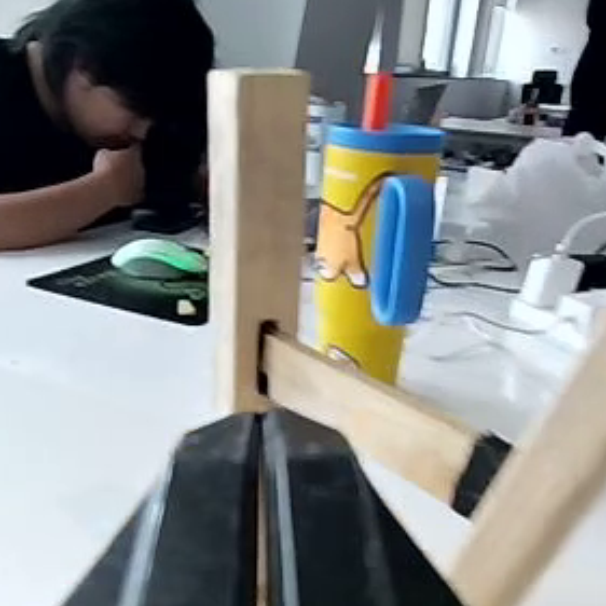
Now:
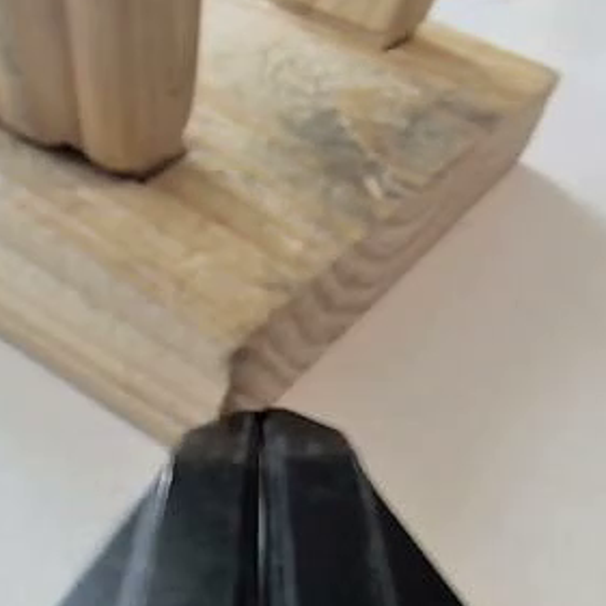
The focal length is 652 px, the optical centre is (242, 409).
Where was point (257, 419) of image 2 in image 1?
on the gripper
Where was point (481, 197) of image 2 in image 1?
out of view
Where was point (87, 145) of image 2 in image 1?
out of view
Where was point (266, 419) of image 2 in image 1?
on the gripper
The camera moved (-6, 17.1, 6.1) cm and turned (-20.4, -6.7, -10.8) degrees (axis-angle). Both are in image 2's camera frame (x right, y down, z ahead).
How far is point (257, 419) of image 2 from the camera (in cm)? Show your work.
In image 1: it moves with the camera, so can't triangulate
Depth by eye ≈ 8.2 cm
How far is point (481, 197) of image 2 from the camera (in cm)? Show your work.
In image 1: out of view, so can't triangulate
Depth by eye ≈ 18.1 cm
